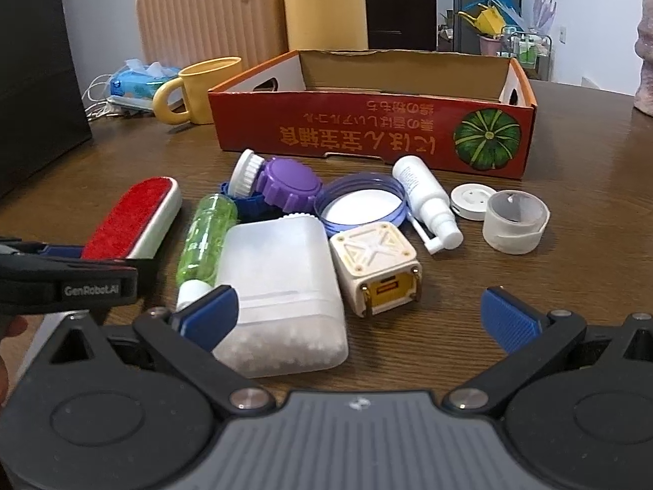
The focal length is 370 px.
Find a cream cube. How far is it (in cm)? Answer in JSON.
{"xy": [375, 271], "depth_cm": 18.8}
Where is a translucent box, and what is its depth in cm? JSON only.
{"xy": [279, 291], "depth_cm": 16.6}
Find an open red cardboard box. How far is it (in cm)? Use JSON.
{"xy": [370, 130], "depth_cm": 33.4}
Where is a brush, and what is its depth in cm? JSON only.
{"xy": [134, 220], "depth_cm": 24.2}
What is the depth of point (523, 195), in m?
0.26
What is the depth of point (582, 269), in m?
0.22
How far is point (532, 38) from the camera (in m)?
1.74
